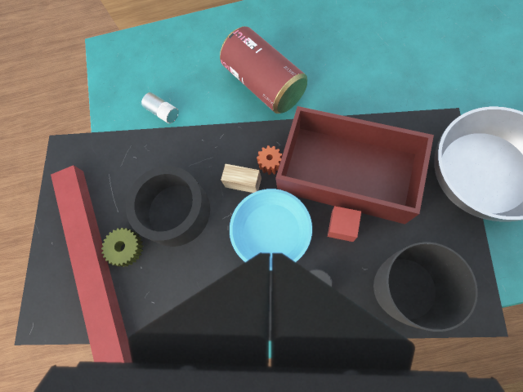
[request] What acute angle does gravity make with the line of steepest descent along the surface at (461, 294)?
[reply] 2 deg
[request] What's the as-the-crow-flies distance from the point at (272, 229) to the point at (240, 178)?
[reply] 0.080 m
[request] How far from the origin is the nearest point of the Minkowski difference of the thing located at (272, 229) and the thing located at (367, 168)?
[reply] 0.004 m
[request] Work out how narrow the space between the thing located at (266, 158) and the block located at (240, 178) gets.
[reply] 0.008 m
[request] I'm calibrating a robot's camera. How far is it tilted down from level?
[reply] 72 deg
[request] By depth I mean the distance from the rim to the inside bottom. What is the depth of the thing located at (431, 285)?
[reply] 0.087 m
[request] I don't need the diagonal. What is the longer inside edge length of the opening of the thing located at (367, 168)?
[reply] 0.161 m
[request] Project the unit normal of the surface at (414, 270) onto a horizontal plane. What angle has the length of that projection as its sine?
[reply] 0 deg
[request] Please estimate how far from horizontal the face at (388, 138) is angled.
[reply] 90 deg
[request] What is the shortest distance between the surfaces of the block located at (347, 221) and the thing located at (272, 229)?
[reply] 0.021 m
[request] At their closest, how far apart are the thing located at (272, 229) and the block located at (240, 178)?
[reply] 0.004 m
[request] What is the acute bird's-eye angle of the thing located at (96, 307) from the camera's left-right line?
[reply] 68 deg
